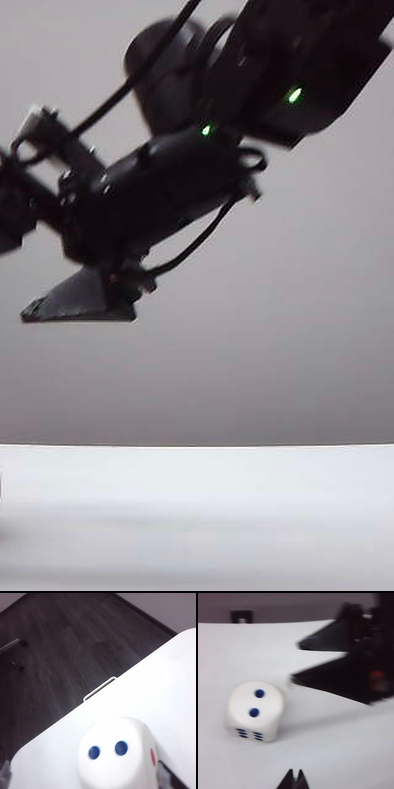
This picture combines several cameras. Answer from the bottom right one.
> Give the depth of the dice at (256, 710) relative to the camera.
29.6 cm
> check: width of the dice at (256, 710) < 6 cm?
No
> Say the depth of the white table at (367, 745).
40.2 cm
